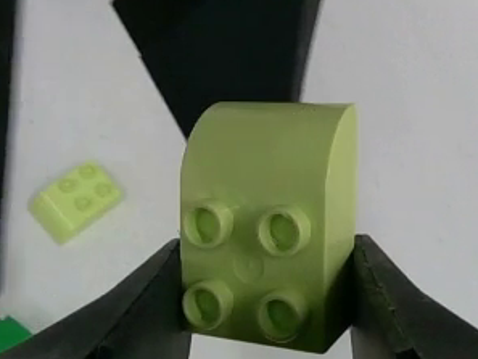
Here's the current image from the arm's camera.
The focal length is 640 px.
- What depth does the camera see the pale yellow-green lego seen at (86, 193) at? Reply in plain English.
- I'd say 0.402 meters.
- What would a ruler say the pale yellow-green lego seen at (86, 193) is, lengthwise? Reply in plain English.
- Estimated 0.052 meters.
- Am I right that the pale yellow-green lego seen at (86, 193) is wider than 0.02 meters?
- Yes.
